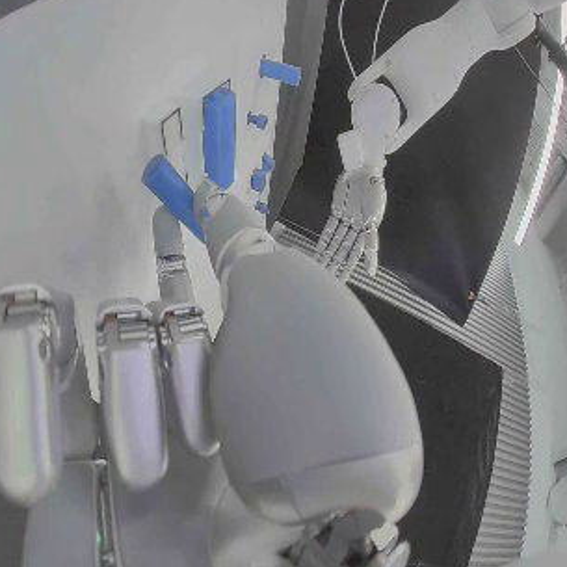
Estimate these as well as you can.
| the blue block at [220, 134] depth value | 6 in |
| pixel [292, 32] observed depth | 13 in |
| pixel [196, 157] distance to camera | 7 in |
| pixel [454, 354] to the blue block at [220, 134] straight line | 50 in |
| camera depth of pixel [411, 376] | 38 in |
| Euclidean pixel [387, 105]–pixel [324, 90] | 21 in |
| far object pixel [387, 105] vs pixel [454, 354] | pixel [454, 354] |
